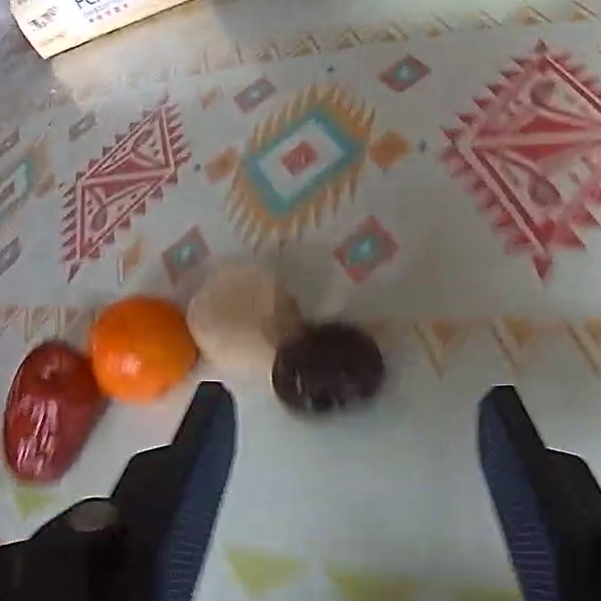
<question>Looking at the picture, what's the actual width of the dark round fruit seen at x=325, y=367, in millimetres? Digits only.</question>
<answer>29</answer>
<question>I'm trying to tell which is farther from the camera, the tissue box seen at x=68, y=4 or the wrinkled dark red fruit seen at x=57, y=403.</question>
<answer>tissue box</answer>
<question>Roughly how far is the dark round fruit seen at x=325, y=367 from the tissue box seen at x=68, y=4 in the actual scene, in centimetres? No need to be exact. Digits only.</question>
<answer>34</answer>
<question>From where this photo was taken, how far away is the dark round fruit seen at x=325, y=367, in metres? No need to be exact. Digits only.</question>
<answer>0.15</answer>
